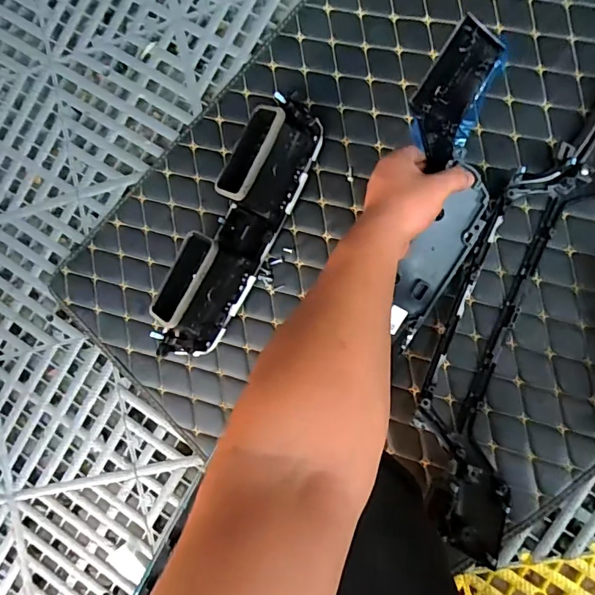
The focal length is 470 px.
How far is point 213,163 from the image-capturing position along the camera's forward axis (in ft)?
2.127

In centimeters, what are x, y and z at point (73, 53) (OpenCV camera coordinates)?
(-32.8, -35.7, 70.5)

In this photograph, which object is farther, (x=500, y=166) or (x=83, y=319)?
(x=83, y=319)

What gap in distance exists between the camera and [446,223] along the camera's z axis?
0.498 metres

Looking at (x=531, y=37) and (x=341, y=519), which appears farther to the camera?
(x=531, y=37)

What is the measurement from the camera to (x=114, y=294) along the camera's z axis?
0.665 metres

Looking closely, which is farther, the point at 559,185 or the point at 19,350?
the point at 19,350

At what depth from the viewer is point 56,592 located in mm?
694

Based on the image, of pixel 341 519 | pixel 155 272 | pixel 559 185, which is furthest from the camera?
pixel 155 272

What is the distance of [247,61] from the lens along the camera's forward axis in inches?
25.45

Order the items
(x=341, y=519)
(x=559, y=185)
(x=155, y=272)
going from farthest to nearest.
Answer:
(x=155, y=272) → (x=559, y=185) → (x=341, y=519)

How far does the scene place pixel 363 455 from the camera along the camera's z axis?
0.292 meters

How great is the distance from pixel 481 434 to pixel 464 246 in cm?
23.4

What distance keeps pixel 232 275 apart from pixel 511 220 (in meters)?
0.347

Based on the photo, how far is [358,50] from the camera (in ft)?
2.026

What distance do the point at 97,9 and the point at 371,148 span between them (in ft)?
1.514

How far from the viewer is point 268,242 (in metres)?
0.594

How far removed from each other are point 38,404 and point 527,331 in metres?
0.689

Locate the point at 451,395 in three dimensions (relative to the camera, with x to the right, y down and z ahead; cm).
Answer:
(19.0, 12.1, 58.4)

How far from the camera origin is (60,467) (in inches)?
27.44

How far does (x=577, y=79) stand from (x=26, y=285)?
0.791 m

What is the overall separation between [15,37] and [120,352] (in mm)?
496

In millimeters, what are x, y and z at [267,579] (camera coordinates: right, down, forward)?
(-13, 125, 211)
